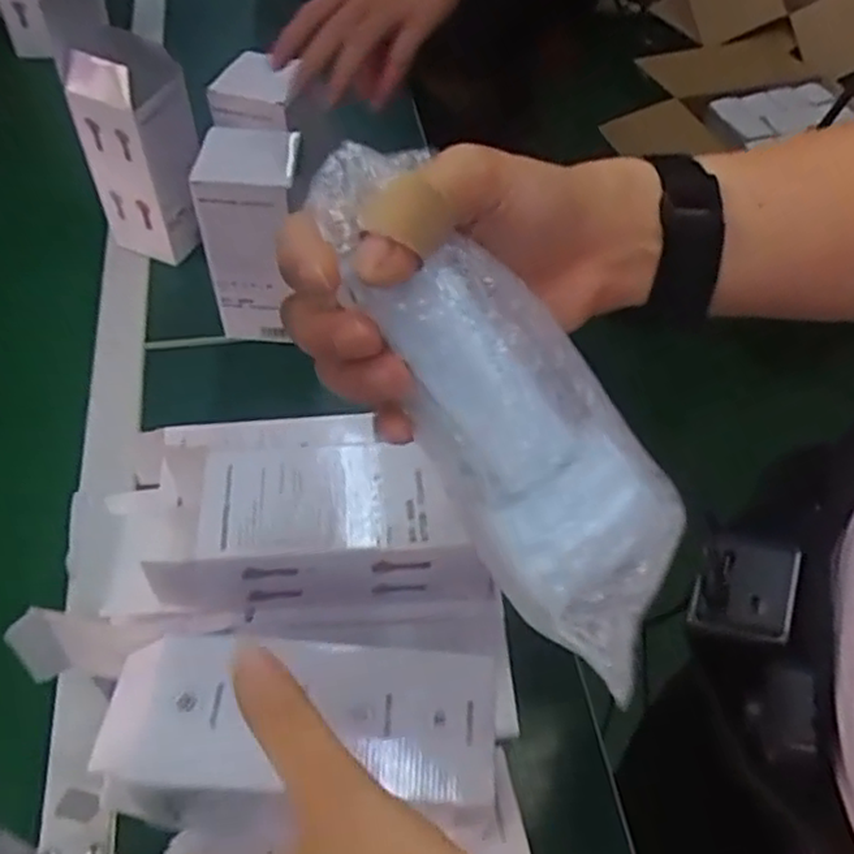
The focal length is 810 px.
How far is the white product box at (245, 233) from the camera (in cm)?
65.8
